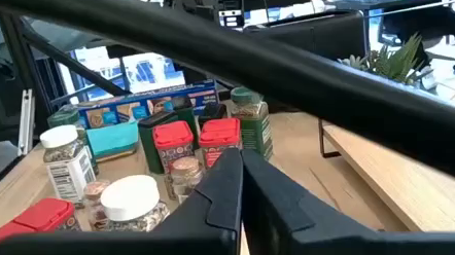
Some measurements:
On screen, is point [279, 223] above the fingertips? No
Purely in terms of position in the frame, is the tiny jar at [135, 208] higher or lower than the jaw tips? Lower
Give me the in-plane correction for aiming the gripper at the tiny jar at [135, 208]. Left by 6.4 centimeters, down by 10.4 centimeters
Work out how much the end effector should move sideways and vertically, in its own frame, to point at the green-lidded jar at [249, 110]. Right by 4.6 centimeters, down by 10.8 centimeters
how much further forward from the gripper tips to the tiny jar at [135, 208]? 11.1 centimeters
